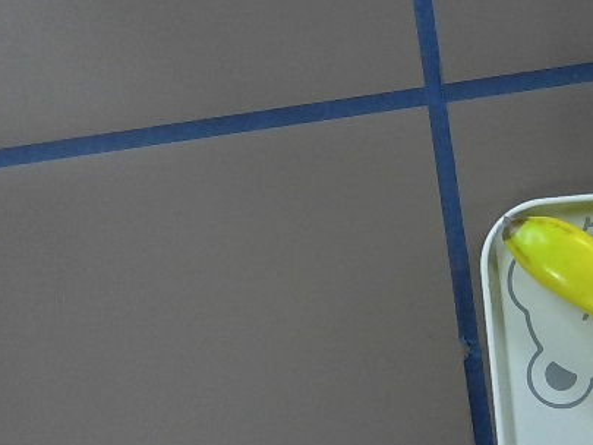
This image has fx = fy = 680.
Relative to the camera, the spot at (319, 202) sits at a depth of 37 centimetres.
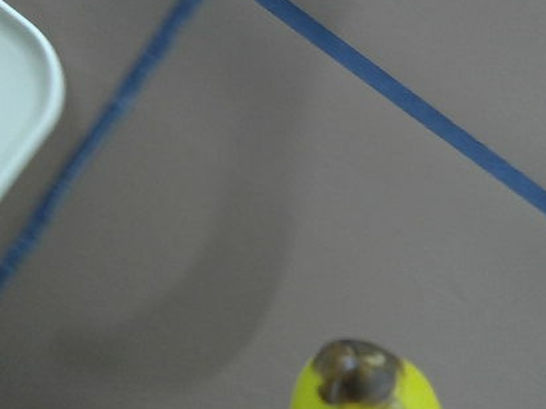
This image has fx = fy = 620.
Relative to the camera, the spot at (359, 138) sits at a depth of 30 centimetres.
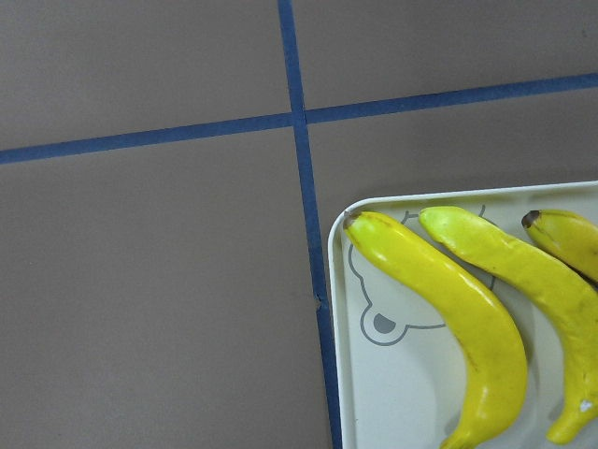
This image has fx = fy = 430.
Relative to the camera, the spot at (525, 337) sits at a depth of 32 centimetres.
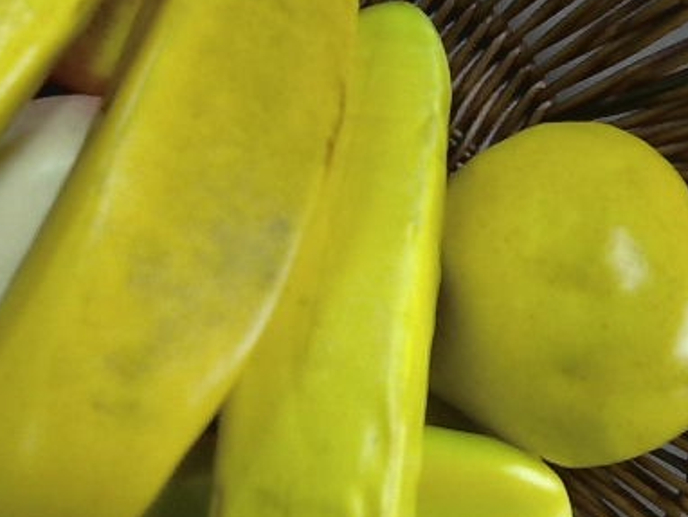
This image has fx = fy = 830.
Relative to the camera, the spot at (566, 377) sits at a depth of 16 centimetres.
